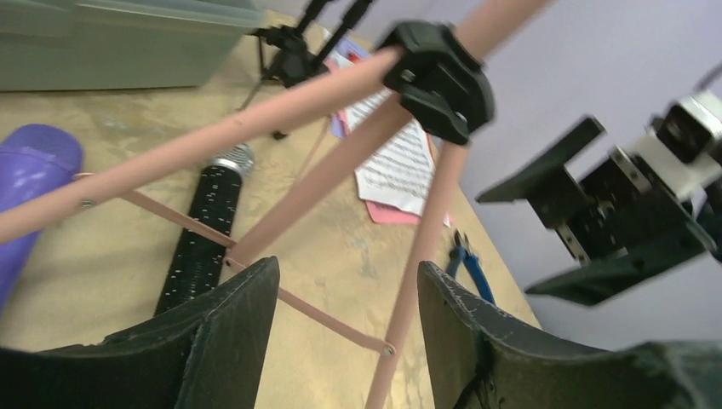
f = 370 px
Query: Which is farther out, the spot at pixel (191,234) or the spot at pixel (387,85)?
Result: spot at pixel (191,234)
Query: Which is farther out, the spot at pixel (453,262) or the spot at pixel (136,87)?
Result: spot at pixel (453,262)
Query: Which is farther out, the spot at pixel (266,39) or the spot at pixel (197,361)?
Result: spot at pixel (266,39)
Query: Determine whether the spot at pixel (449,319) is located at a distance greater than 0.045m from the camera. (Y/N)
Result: Y
